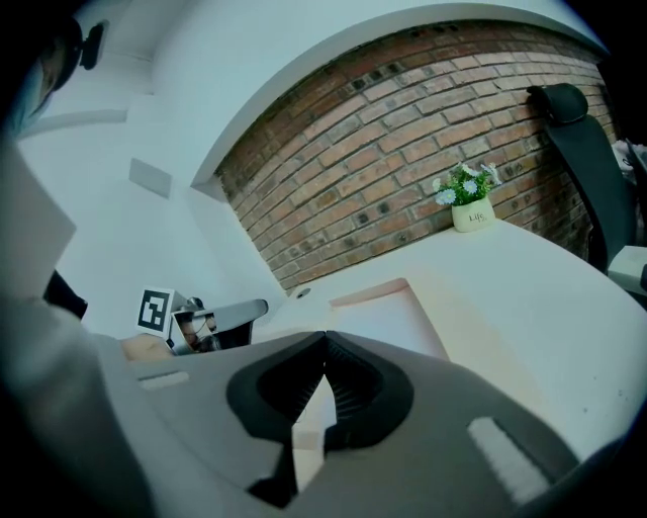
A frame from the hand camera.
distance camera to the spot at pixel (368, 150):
0.411 m
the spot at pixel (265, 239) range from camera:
0.664 m
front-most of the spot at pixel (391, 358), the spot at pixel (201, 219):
the spot at pixel (391, 358)
